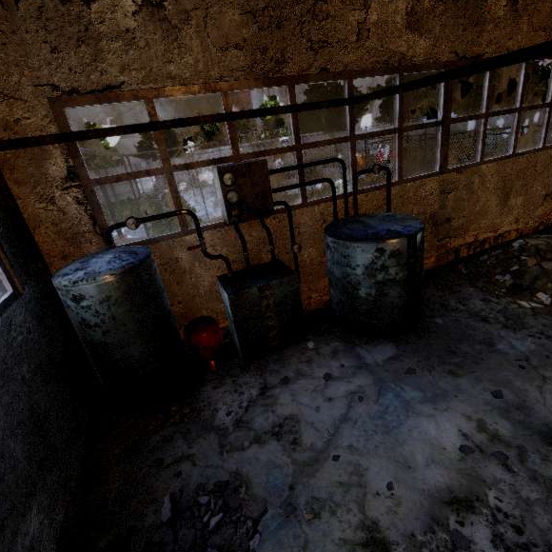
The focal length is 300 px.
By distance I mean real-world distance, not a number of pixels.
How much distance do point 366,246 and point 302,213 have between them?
70.6 inches

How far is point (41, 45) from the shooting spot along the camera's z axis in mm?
4311

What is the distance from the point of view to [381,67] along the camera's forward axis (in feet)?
20.2

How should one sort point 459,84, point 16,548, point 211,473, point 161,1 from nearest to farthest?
point 16,548, point 211,473, point 161,1, point 459,84

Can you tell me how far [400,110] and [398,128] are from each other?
1.15 ft

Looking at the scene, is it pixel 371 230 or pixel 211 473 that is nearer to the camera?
pixel 211 473

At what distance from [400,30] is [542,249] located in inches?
235

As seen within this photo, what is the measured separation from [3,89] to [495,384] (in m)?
8.58

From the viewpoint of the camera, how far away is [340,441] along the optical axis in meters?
4.41

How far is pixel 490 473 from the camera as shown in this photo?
3.71 meters

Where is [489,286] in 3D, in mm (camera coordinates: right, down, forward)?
(5252, 262, 7350)

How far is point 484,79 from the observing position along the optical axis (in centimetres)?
736

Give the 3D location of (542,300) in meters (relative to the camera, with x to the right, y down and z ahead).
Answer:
(5.84, 0.53, 6.54)

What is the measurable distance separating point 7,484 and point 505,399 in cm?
628

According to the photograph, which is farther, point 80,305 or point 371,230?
point 371,230

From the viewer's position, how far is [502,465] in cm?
376

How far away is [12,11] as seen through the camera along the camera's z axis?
4.11 metres

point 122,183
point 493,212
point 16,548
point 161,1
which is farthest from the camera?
point 122,183

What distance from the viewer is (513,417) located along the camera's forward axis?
14.1 feet

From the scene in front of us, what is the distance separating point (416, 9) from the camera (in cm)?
602

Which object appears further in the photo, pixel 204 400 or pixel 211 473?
pixel 204 400

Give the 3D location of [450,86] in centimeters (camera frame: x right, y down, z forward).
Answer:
(412, -448, 697)

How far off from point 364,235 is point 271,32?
156 inches
